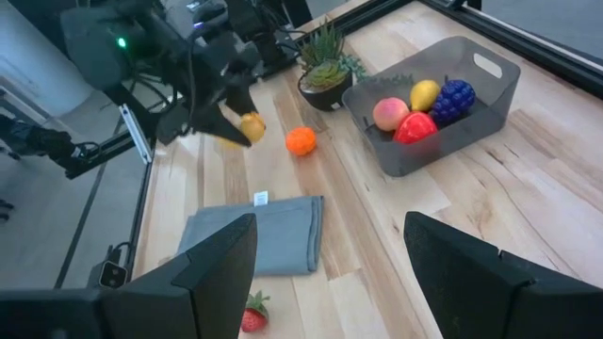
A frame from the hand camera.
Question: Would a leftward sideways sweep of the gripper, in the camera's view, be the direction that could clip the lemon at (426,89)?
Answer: no

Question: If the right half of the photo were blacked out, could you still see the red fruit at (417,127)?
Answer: no

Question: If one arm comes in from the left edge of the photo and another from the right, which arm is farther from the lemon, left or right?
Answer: left

